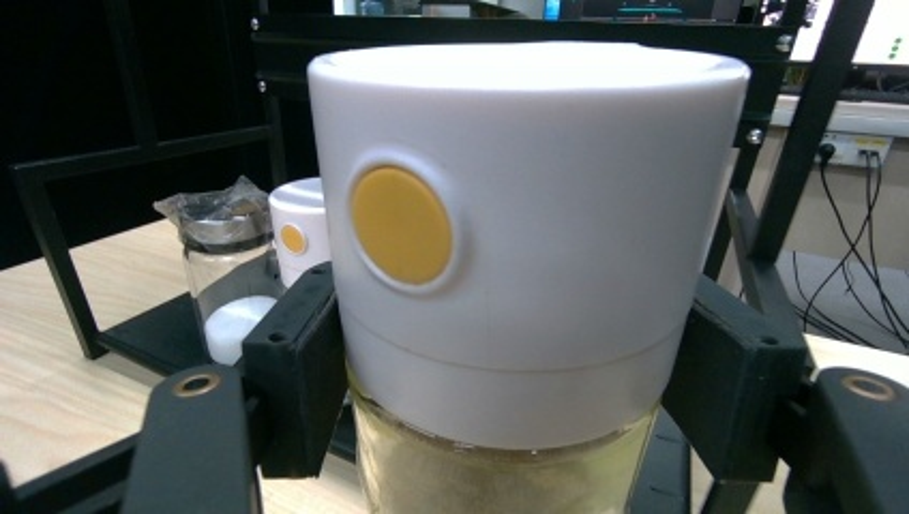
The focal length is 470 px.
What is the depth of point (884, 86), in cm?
143.7
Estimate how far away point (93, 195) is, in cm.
80.5
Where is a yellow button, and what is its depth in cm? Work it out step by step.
Location: (421, 258)
Edges: (383, 168), (421, 284)
Size in the image = √((421 - 383)² + (284 - 168)²) = 122 px
Real size ≈ 1.2 cm
Distance = focal length · real size / size in the image = 470 · 1.2 / 122 = 4.6 cm
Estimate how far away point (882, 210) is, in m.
1.26
